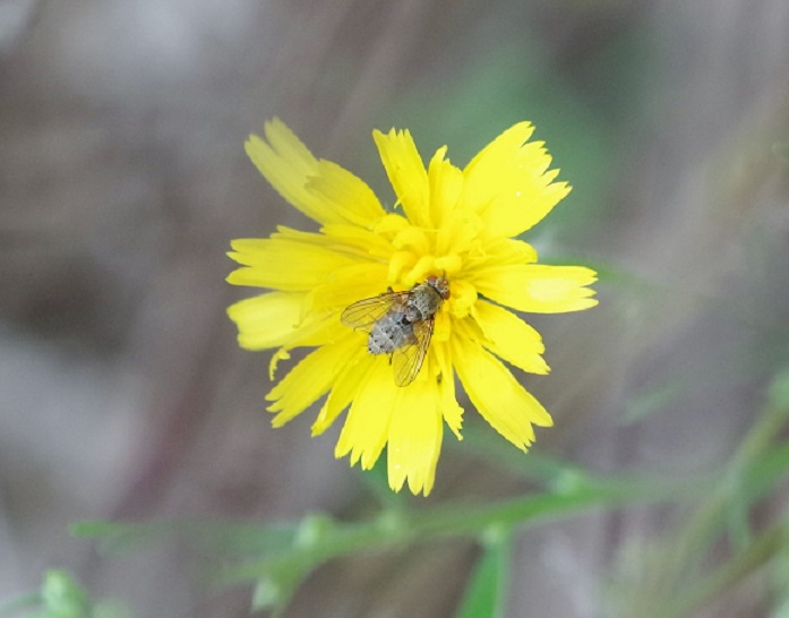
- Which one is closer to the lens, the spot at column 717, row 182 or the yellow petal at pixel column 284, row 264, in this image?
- the yellow petal at pixel column 284, row 264
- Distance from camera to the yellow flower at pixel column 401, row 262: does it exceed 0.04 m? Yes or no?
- yes
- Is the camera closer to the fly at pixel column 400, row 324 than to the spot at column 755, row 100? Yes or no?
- yes
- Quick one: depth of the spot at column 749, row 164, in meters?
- about 0.106 m
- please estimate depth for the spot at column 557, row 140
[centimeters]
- about 10.8 cm
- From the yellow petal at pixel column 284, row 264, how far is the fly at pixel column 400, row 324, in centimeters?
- about 0.9 cm
